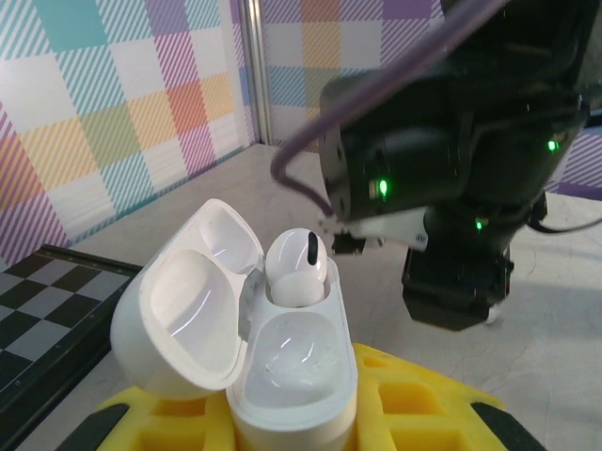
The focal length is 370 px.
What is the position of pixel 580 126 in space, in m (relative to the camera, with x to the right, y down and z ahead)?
(0.132, -0.046, 0.169)

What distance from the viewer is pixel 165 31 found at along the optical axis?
65.0 cm

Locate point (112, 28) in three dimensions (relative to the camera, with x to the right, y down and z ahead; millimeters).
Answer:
(-286, -310, 570)

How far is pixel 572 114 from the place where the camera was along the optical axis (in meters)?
0.166

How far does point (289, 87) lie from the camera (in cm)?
85.4

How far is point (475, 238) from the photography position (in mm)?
223

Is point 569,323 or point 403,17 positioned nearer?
point 569,323

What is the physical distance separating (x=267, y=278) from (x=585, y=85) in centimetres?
16.6

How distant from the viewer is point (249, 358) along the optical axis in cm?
6.3

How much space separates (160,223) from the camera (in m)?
0.596

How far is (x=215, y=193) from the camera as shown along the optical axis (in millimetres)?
675

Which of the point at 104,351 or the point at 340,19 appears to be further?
the point at 340,19

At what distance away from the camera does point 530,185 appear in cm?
18.7

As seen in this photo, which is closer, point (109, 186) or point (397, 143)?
point (397, 143)

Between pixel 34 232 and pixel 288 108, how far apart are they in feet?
1.910

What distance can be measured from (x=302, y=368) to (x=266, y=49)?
0.886 m

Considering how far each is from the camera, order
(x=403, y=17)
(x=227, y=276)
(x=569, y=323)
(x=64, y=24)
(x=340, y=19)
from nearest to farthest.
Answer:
1. (x=227, y=276)
2. (x=569, y=323)
3. (x=64, y=24)
4. (x=403, y=17)
5. (x=340, y=19)

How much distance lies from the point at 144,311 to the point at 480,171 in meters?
0.187

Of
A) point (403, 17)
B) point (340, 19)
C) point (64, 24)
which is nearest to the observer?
point (64, 24)

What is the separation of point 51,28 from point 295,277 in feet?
1.987

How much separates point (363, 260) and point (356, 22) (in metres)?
0.498

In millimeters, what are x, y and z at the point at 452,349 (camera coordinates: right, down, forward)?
(152, 119, 354)

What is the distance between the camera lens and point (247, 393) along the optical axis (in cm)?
5.7
